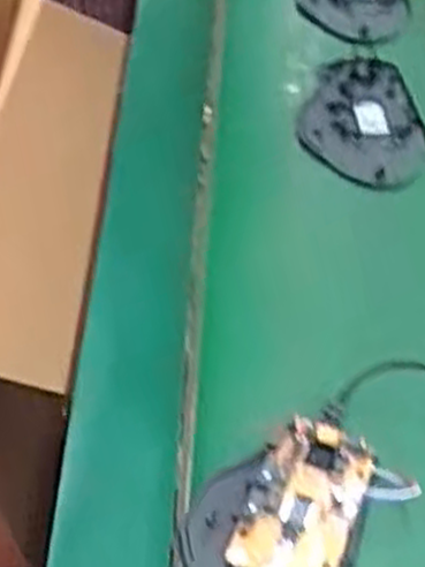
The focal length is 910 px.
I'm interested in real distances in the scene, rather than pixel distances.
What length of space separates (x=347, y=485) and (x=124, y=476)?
0.098 meters

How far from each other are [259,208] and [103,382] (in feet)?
0.609

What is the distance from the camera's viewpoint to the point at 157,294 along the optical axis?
1.465ft

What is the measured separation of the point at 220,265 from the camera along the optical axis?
0.592m

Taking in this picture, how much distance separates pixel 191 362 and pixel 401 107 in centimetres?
24.0

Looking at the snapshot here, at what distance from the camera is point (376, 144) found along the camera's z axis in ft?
1.840

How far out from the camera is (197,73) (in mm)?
604

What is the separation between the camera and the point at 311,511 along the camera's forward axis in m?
0.384

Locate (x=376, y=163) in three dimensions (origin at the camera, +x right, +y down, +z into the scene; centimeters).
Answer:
(9.6, -6.9, 54.9)

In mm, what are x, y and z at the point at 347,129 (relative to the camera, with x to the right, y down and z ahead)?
(81, -91, 567)

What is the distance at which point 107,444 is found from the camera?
1.319 feet

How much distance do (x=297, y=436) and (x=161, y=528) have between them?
73 mm

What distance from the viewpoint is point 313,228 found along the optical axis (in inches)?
21.21

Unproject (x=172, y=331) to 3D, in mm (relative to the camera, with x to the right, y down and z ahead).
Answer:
(-19, 23, 440)

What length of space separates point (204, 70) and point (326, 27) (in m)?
0.095

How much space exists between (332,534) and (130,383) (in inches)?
4.53

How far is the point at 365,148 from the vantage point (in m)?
0.558

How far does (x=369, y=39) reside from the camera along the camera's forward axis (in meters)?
0.630
